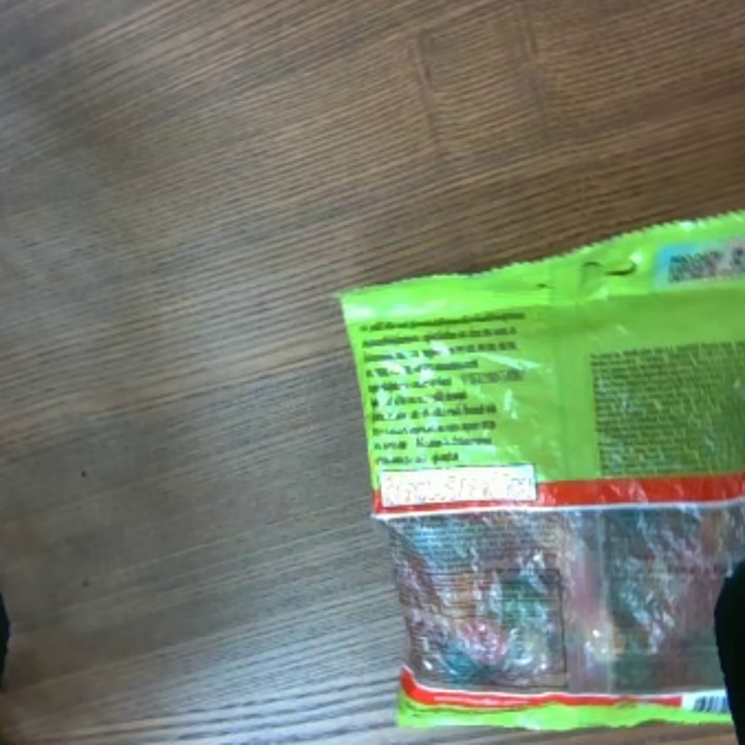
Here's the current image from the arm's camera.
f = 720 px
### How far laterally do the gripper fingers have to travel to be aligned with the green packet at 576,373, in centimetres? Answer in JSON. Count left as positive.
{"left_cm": -6.5}

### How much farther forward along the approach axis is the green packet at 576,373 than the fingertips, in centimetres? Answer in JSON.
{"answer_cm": 12.3}

